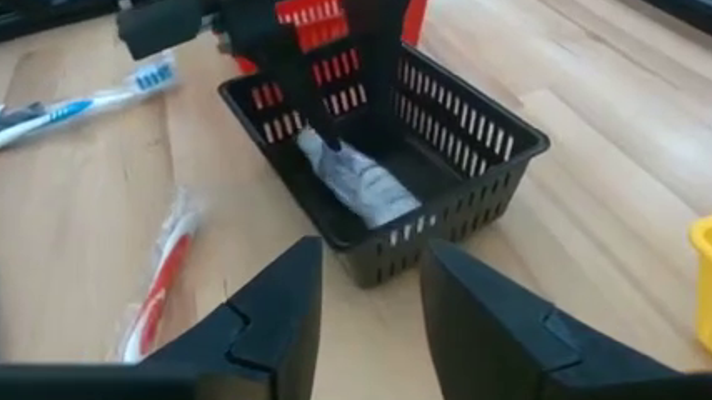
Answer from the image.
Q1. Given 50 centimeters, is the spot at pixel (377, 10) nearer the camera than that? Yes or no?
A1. yes

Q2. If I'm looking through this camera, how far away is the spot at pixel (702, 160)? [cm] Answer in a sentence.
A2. The estimated depth of the spot at pixel (702, 160) from the camera is 30.2 centimeters.

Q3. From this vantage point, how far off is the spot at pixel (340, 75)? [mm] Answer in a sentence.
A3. The distance between the lens and the spot at pixel (340, 75) is 347 millimeters.

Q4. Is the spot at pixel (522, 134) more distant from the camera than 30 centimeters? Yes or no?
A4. no

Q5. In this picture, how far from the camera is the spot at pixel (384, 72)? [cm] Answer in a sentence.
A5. The camera sees the spot at pixel (384, 72) at a depth of 33.6 centimeters.

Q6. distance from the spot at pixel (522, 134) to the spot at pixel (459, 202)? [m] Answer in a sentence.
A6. The distance of the spot at pixel (522, 134) from the spot at pixel (459, 202) is about 0.047 meters.

